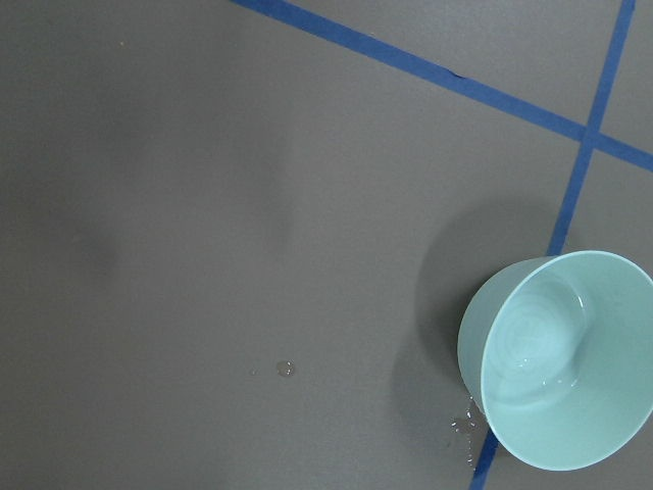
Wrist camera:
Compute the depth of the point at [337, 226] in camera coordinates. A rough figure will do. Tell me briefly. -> Depth: 26cm.
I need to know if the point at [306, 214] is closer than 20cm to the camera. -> no
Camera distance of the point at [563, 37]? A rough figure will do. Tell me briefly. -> The point at [563, 37] sits about 27cm away.
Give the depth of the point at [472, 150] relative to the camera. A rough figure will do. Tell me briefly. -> Maybe 27cm.
